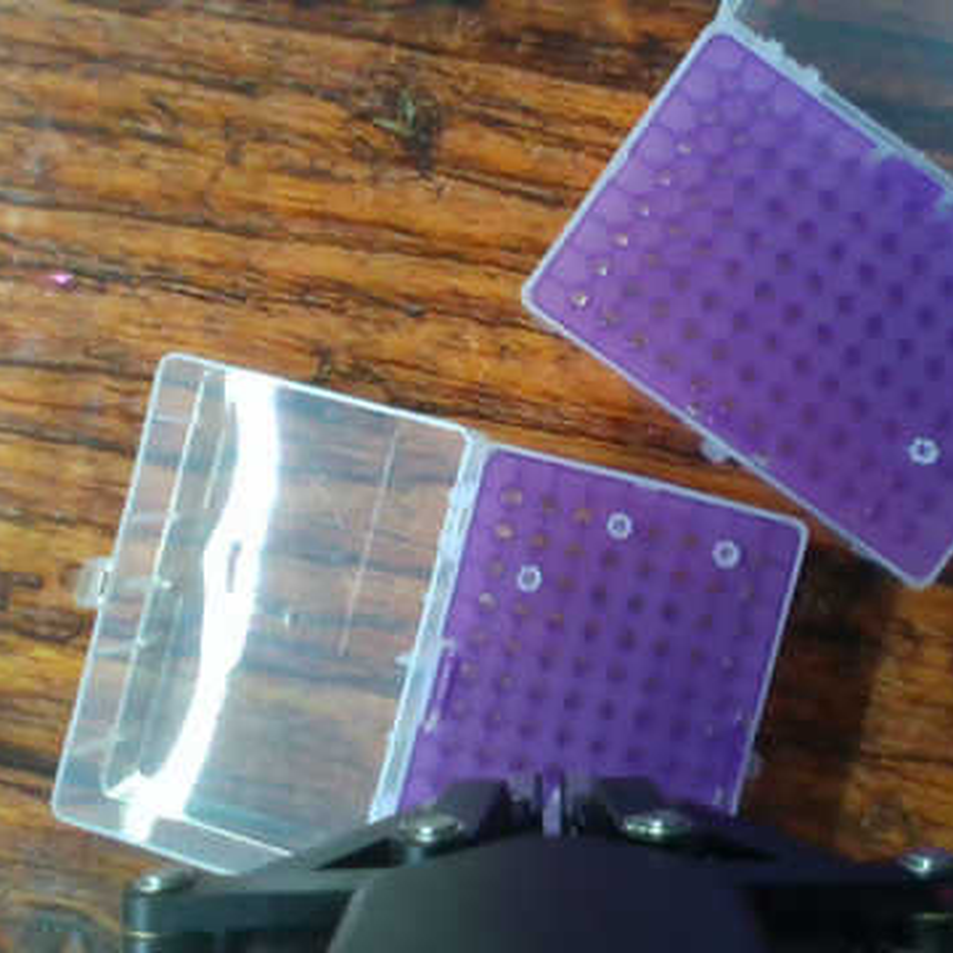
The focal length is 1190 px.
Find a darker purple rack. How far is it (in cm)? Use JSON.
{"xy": [626, 578], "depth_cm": 28.9}
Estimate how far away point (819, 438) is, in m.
0.289
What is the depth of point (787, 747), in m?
0.336
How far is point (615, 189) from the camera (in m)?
0.288
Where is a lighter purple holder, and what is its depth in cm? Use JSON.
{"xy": [779, 268], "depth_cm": 28.8}
